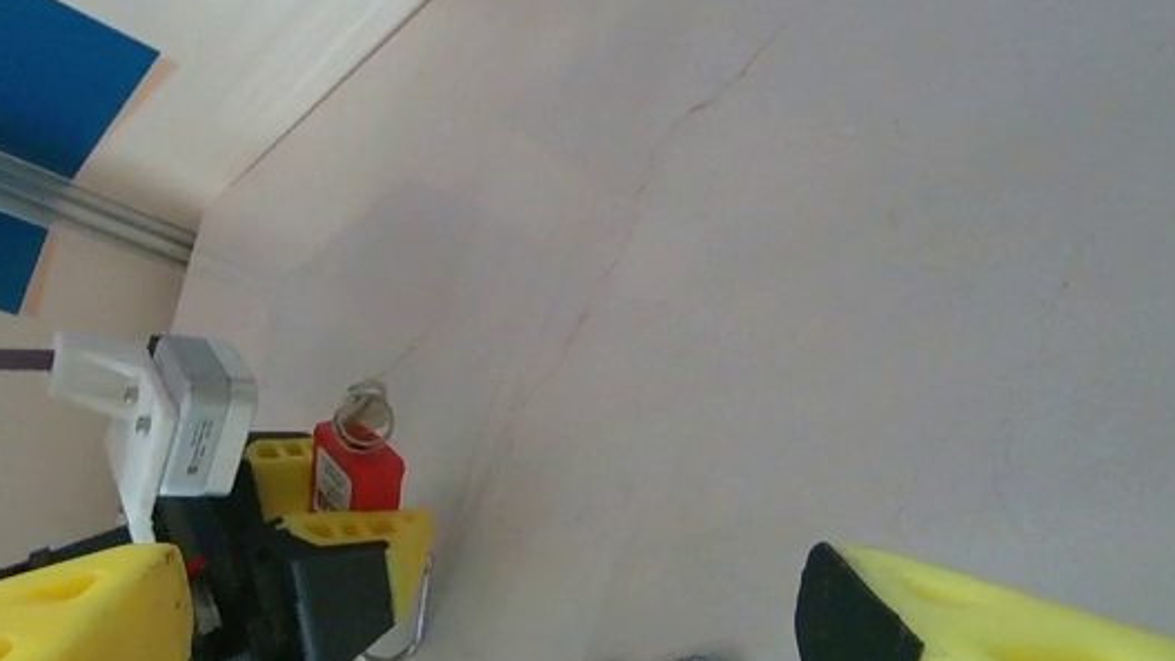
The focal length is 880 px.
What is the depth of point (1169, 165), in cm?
20.7
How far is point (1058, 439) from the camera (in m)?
0.205
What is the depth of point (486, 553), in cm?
35.7
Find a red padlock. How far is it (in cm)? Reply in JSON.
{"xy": [359, 477], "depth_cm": 32.8}
